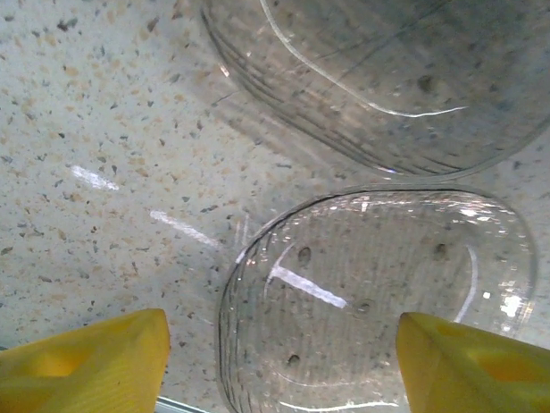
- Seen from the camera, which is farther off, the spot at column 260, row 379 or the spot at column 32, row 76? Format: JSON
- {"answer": "spot at column 260, row 379"}
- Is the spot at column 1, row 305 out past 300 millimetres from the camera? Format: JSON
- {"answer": false}
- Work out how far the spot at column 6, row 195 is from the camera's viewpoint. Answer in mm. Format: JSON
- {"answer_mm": 129}
